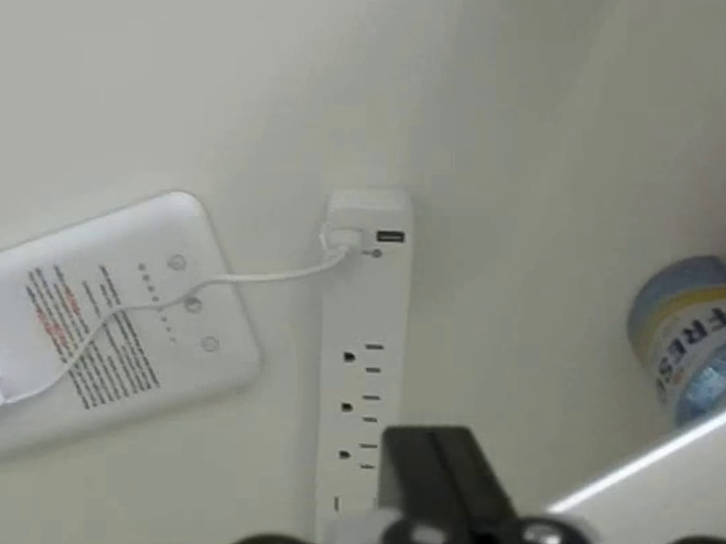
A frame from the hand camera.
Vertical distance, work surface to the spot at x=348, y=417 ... 2.9 centimeters
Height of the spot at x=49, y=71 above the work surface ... 0.0 centimeters
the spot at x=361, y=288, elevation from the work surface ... 2.9 centimeters
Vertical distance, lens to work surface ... 48.5 centimeters
